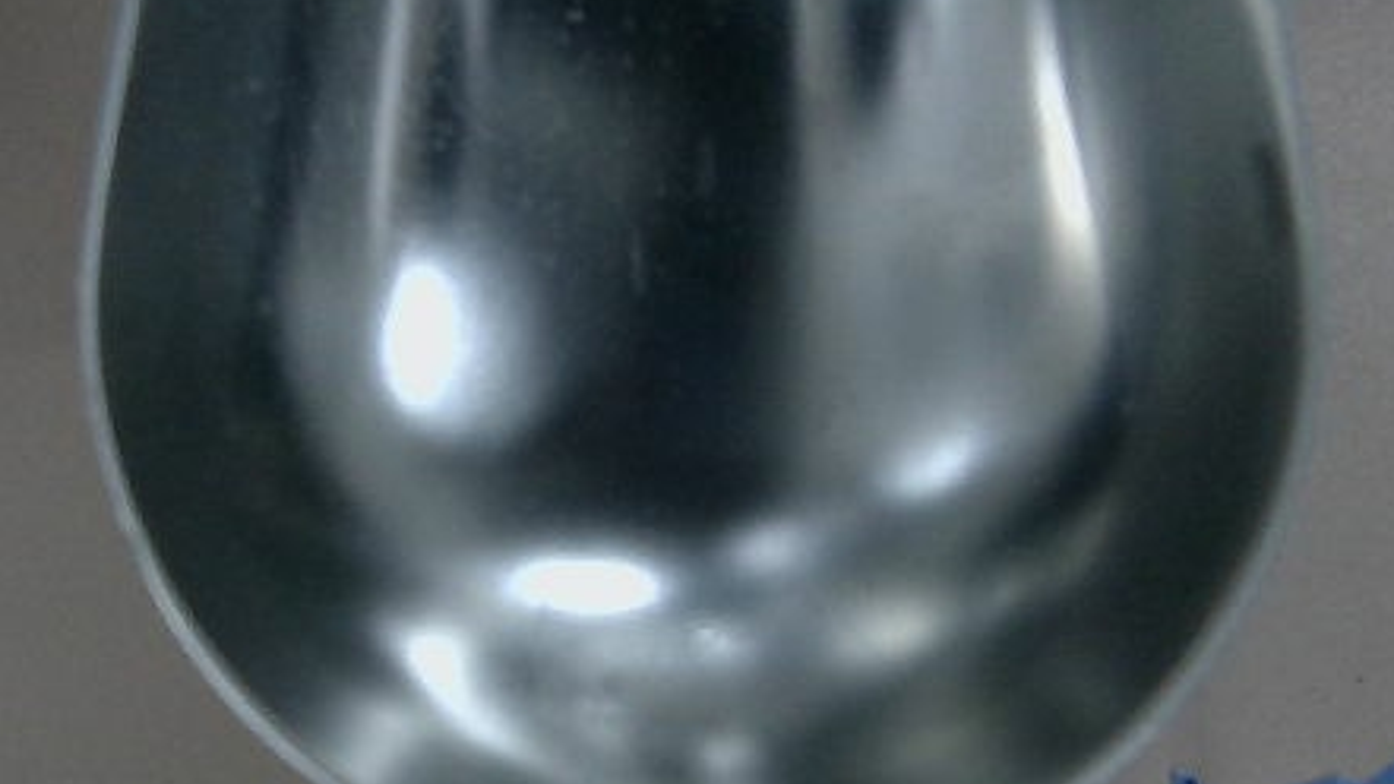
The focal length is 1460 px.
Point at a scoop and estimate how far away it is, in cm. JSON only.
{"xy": [697, 254], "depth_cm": 10.2}
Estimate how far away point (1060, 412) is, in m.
0.10
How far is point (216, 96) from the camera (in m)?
0.11
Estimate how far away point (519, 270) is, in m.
0.10
